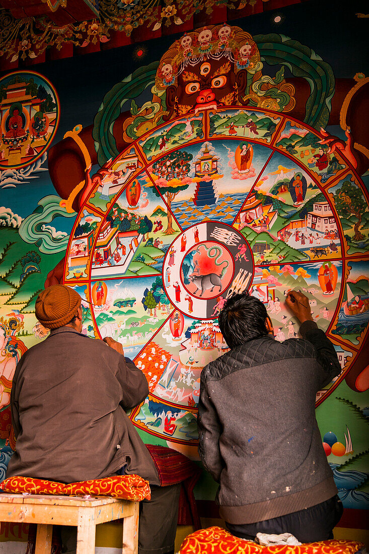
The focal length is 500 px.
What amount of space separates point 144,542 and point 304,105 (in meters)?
2.58

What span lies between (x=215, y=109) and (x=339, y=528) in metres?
2.51

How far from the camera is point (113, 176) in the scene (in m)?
3.47

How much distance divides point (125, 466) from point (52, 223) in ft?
6.07

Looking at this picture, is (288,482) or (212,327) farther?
(212,327)

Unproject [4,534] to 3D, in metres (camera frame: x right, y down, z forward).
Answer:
(-1.16, 1.66, 3.24)

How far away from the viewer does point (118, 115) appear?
353 cm

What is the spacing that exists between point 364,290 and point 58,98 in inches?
103

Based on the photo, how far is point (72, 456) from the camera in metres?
2.28

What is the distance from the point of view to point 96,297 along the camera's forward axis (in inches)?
131

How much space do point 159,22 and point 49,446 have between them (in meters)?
2.87

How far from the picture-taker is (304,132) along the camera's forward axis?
2.97 metres

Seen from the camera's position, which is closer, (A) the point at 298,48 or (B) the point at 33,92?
(A) the point at 298,48

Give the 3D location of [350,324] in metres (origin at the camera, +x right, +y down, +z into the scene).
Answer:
(0.89, 0.25, 2.69)

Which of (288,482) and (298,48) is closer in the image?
(288,482)

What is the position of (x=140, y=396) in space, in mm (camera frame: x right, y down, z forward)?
(-243, 654, 2758)

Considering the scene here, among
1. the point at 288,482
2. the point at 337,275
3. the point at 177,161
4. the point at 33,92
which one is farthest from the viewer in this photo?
the point at 33,92

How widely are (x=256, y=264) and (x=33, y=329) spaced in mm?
1647

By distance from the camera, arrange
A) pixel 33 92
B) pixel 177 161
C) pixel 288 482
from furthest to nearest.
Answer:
pixel 33 92
pixel 177 161
pixel 288 482

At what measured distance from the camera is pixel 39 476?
7.56ft

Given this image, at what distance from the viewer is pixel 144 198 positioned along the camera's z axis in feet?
11.0

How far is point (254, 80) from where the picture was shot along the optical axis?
314 cm

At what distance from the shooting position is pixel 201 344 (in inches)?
119
